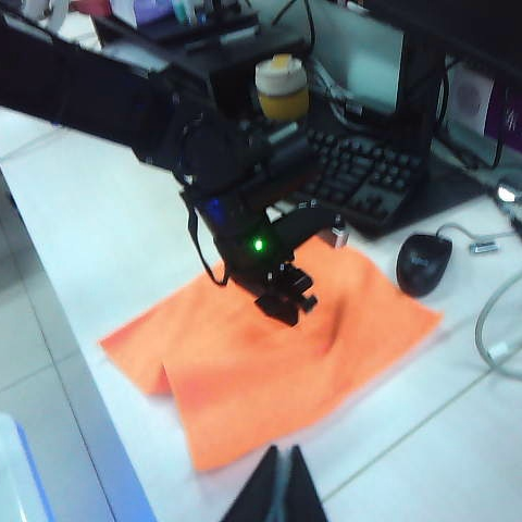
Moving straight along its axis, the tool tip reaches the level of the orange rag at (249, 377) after 31.5 centimetres.
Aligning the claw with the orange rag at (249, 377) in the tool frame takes 8.1 centimetres to the left and 29.7 centimetres down.
